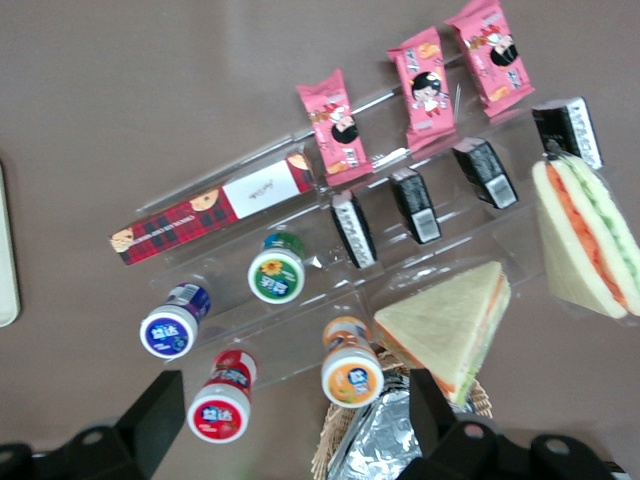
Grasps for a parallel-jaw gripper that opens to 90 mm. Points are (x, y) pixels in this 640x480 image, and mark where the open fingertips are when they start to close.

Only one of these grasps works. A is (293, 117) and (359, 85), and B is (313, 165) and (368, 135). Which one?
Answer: A

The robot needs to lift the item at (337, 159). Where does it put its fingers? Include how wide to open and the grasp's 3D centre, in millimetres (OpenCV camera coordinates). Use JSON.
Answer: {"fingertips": [[296, 119], [357, 86]], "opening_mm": 83, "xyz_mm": [3, -166, 463]}

